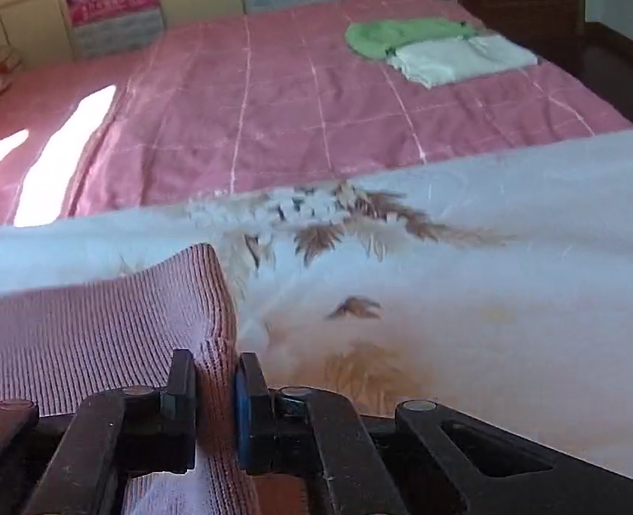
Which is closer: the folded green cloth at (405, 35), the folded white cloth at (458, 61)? The folded white cloth.
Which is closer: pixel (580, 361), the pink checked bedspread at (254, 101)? Pixel (580, 361).
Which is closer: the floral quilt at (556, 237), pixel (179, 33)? The floral quilt at (556, 237).
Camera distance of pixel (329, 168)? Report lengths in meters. 0.831 m.
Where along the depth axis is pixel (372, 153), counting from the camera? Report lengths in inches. 33.5 in.
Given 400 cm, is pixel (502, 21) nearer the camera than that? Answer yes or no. Yes.
